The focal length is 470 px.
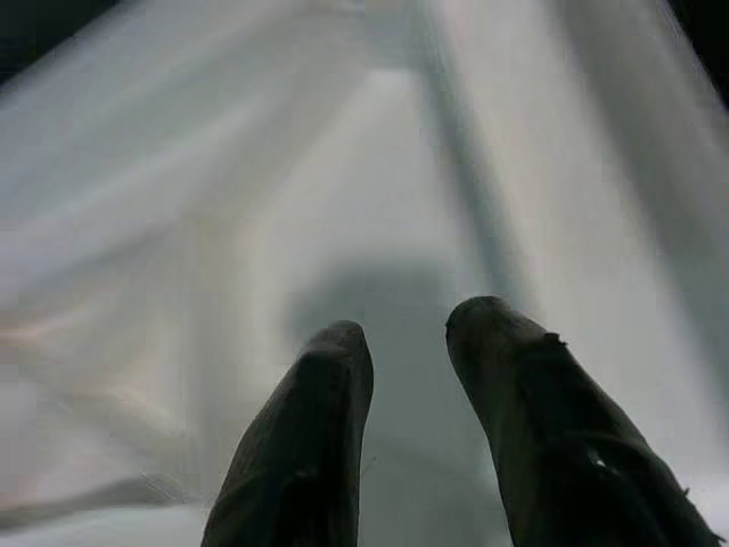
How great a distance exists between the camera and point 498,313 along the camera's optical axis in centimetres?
8.7

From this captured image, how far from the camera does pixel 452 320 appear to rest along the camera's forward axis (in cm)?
10.2

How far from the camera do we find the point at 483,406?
0.08 meters

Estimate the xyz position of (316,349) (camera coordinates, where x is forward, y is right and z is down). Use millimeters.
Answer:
(79, -9, 13)

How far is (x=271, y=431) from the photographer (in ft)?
0.21

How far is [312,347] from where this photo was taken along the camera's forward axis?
0.08 metres

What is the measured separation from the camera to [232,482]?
62 millimetres

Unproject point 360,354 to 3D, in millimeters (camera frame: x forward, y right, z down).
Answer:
(95, -1, 16)

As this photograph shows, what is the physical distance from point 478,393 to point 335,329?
3.1 centimetres

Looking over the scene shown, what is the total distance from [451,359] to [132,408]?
0.12 metres

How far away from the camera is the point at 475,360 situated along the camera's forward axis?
87 mm

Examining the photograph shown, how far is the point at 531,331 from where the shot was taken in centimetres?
7.9

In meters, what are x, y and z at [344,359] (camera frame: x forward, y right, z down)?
(0.081, -0.004, 0.015)

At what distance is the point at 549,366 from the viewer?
68 mm
